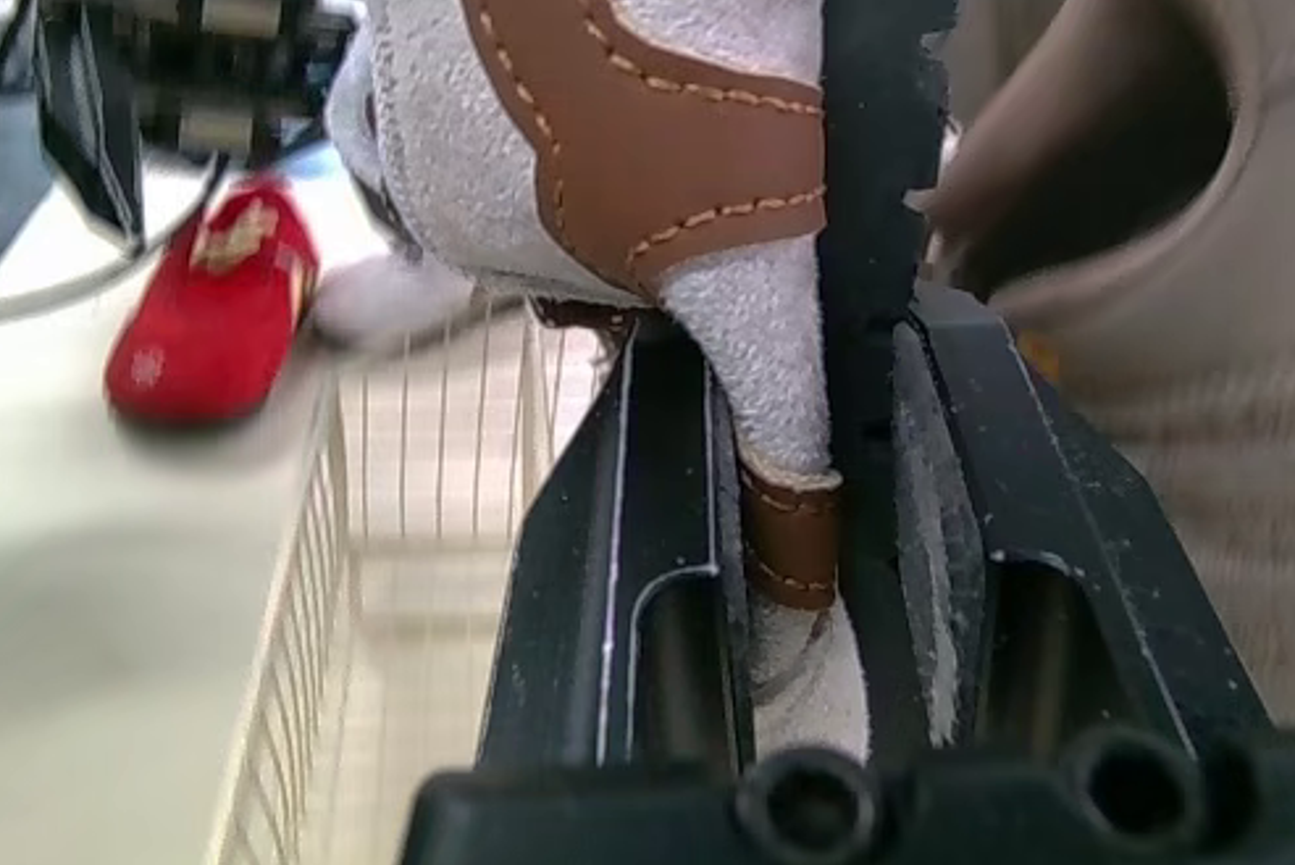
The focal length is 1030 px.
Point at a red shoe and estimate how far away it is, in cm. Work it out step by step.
Position in the image: (200, 353)
Endpoints: (156, 276), (289, 343)
Size in pixels = √((289 − 156)² + (343 − 276)²) = 149 px
Actual size ≈ 7.0 cm
Depth = focal length × actual size / size in pixels = 1030 × 7.0 / 149 = 48.4 cm
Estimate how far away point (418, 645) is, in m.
0.375
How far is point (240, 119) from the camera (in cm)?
27.9
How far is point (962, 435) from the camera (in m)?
0.071
